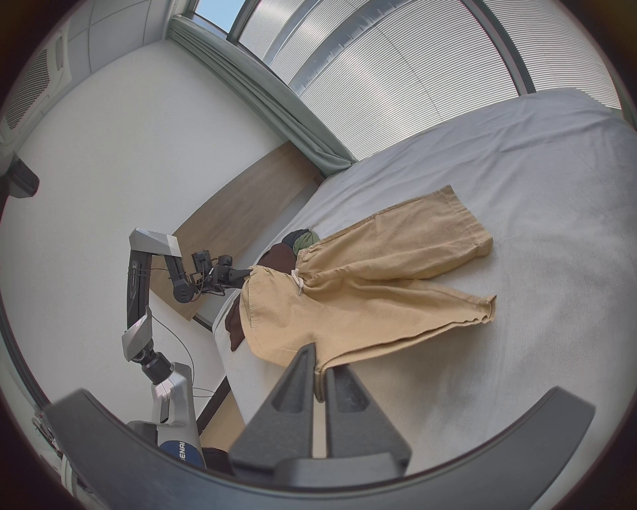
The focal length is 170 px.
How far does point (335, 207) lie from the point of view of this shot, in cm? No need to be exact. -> Approximately 74 centimetres.
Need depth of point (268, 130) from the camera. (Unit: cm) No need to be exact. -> Approximately 120 centimetres.
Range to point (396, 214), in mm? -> Approximately 391 millimetres.
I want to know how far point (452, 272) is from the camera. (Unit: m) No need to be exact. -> Approximately 0.21 metres.
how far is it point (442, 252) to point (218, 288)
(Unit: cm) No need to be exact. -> Approximately 59 centimetres.
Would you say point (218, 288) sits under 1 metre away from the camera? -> Yes.
